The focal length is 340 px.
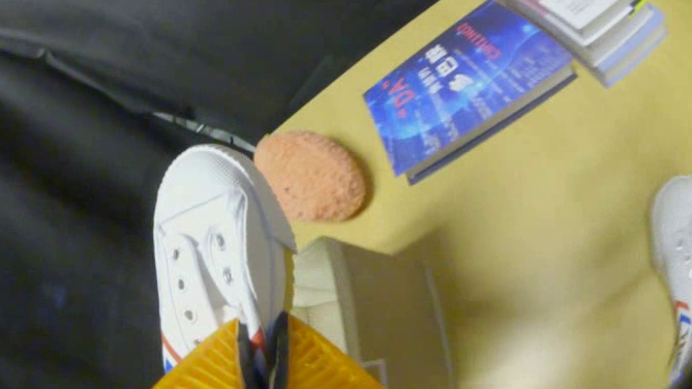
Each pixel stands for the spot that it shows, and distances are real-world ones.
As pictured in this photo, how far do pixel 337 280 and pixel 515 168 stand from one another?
0.245 metres

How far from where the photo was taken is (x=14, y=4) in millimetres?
323

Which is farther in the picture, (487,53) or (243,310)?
(487,53)

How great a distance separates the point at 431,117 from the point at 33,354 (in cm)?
70.3

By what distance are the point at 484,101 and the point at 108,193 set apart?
64.5cm

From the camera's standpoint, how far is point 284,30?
0.605 metres

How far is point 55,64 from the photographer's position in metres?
0.482

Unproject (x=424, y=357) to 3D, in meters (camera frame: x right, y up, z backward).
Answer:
(0.080, -0.167, -0.272)

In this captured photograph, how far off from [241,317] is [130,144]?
2.130 ft

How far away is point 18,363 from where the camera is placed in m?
0.264

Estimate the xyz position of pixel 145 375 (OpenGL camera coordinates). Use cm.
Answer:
(-32.9, -37.6, -44.0)

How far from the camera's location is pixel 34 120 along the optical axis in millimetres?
446

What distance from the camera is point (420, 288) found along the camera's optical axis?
0.333 metres

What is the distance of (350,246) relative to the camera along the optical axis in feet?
0.873

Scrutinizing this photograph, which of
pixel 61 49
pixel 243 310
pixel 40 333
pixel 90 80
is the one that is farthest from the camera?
pixel 90 80

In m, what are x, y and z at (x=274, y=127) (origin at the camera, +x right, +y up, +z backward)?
(-0.172, 0.190, -0.810)

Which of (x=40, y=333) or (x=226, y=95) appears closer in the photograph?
(x=40, y=333)

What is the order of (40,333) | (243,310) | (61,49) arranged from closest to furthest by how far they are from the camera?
(243,310) → (40,333) → (61,49)

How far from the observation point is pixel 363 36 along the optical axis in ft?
2.141

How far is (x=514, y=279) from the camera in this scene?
0.988 feet

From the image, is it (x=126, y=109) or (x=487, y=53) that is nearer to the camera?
(x=487, y=53)

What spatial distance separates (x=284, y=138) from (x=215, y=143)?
0.374 metres

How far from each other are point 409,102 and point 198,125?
21.40 inches
